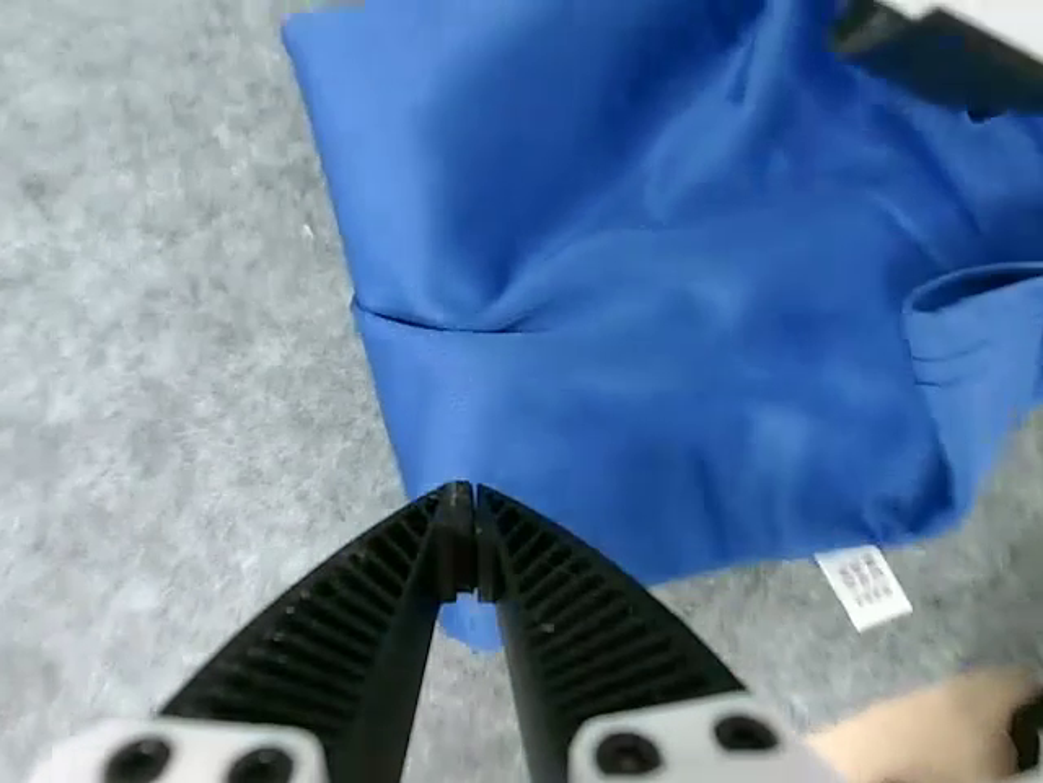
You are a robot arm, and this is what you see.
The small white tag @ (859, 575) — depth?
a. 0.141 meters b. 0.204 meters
b. 0.204 meters
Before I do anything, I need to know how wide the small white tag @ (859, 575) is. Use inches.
0.6 inches
